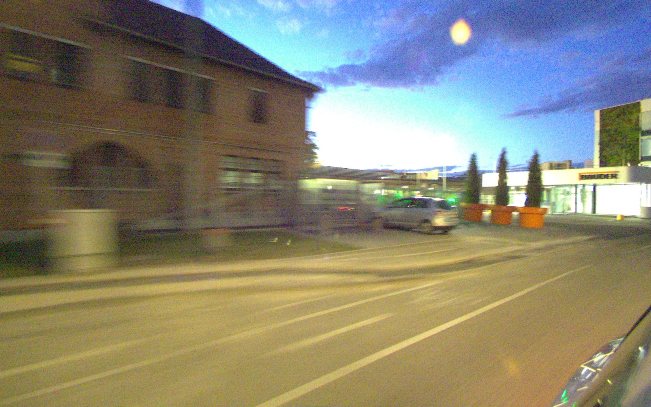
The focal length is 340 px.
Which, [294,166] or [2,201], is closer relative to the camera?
[2,201]

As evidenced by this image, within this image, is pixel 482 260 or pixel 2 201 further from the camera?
pixel 2 201

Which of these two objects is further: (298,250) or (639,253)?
(639,253)

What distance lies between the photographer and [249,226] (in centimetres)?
1489

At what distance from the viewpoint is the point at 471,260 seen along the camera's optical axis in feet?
29.1

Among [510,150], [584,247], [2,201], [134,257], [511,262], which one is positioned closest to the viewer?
[134,257]

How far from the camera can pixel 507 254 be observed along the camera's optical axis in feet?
32.7

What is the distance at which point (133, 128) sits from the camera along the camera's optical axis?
12.1 metres

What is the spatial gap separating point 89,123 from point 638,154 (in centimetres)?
6357

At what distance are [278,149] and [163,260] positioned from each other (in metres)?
9.44

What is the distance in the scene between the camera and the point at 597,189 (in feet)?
126

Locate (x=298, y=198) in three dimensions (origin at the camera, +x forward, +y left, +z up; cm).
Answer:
(1373, 93, 5)

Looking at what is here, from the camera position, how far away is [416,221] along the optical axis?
14951 millimetres

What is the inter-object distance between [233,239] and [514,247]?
31.3 feet

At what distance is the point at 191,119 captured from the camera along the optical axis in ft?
36.6

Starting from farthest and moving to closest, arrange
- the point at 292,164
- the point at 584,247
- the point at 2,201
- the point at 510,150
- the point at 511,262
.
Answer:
the point at 510,150
the point at 292,164
the point at 584,247
the point at 2,201
the point at 511,262

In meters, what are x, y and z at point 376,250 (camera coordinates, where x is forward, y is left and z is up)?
(10.01, -1.65, -1.46)

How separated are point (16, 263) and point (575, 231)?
72.9ft

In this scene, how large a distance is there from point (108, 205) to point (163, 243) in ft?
11.8

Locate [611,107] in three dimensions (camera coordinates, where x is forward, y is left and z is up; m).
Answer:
(50.22, -43.35, 13.19)

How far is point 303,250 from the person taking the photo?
926 centimetres

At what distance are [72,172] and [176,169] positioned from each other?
3.20 m

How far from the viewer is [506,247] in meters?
11.4
